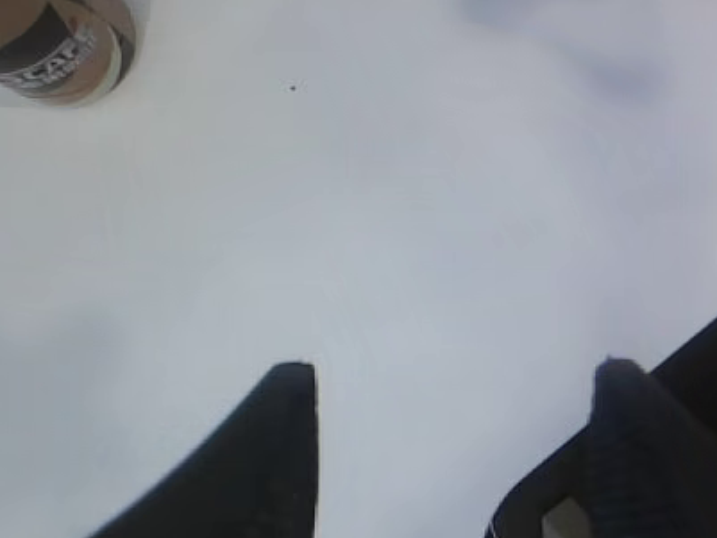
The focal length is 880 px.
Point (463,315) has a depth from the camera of 37.8 cm.
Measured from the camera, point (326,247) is 38.2 cm away.
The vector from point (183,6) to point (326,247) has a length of 12.3 cm.
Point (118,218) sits 38.7 cm from the camera.
